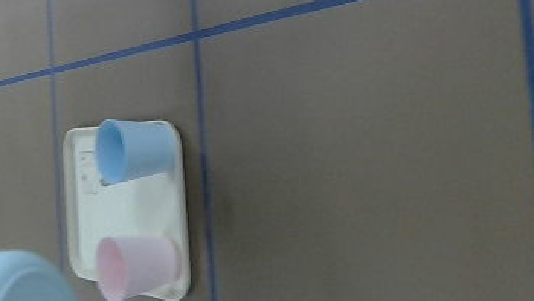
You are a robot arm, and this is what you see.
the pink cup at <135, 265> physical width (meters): 0.064
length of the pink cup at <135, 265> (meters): 0.101
